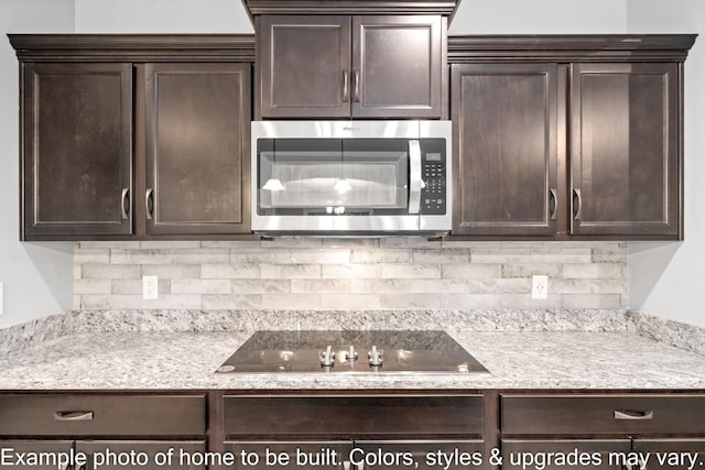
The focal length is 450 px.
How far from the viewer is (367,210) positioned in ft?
5.86

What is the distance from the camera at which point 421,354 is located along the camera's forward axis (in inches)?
70.0

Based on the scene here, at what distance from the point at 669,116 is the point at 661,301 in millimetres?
812

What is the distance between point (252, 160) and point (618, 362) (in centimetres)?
160

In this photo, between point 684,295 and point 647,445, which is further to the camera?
point 684,295

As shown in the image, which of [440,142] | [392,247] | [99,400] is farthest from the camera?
[392,247]

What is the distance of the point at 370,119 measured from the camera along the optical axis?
1.83 meters

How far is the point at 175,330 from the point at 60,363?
1.89ft

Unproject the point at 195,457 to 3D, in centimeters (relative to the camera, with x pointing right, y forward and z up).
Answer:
(-53, 152, -75)

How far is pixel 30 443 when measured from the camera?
1.51m

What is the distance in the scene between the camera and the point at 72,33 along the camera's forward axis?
206 centimetres

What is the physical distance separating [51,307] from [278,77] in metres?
1.48

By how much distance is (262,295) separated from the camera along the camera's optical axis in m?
2.22

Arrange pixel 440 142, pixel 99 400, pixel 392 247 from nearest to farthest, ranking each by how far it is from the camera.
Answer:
pixel 99 400
pixel 440 142
pixel 392 247

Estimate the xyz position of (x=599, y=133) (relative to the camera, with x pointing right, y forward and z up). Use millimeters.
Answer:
(1051, 1902, 431)

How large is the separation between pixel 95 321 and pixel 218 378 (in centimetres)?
106

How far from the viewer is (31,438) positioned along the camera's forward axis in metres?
1.52

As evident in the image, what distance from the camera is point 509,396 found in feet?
4.98

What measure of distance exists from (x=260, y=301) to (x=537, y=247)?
140 cm

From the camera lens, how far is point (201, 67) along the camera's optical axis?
6.23 ft

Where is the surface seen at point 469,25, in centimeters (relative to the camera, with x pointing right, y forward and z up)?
(60, 228, 106)

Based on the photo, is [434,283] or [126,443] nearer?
[126,443]

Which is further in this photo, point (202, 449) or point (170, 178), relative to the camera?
point (170, 178)
